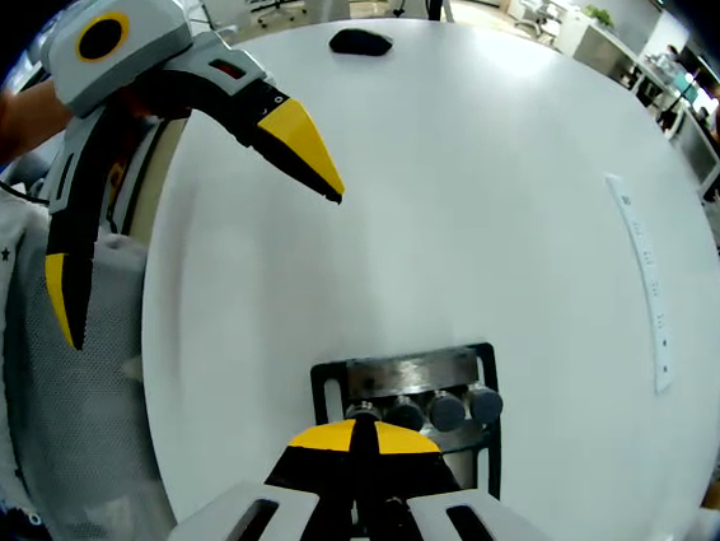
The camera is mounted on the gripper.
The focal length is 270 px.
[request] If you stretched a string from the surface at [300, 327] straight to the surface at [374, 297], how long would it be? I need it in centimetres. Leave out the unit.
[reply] 6
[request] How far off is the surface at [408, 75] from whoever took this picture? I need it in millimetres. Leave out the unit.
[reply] 293
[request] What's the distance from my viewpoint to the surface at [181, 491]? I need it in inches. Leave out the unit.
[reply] 6
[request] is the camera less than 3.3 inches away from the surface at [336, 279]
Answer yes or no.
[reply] No.
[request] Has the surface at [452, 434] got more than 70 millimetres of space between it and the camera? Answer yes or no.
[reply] Yes.
